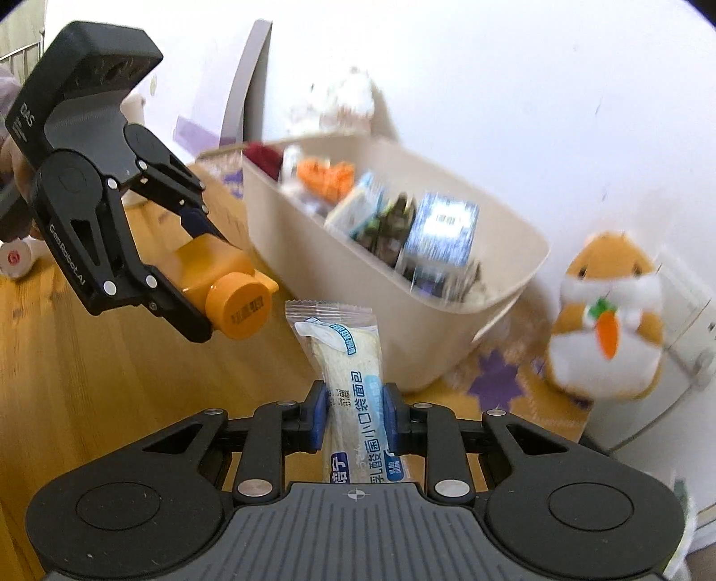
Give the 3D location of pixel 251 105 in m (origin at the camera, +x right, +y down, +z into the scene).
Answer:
(-0.250, -0.498, 0.669)

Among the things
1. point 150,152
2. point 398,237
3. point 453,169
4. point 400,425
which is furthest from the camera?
point 453,169

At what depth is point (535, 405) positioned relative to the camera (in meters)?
0.284

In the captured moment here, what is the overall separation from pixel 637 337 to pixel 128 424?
0.434 meters

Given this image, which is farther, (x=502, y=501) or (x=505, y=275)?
(x=505, y=275)

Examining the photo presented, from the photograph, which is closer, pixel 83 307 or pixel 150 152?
pixel 150 152

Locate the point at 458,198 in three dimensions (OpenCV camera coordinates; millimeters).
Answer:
(116, -126, 346)

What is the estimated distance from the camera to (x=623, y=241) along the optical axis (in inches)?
9.51

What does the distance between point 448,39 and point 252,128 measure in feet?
1.809

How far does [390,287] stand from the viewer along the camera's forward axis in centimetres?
19.6

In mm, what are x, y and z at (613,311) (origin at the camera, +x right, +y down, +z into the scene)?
(230, 0, 232)

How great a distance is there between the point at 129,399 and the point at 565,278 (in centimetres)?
41.1

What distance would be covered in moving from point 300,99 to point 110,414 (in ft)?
1.465

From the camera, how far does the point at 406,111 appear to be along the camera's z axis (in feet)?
1.341

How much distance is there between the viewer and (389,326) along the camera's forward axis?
0.217 m

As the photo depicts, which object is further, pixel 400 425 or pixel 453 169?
pixel 453 169

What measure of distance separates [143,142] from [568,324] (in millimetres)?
374

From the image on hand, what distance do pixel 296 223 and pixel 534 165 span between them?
27.9 centimetres

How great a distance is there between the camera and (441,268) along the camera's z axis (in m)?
0.225

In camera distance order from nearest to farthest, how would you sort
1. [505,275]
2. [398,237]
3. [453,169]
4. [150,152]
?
[150,152] → [398,237] → [505,275] → [453,169]

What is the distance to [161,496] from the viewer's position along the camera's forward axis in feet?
0.157

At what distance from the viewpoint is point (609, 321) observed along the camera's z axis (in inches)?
9.19

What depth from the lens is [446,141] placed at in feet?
1.276
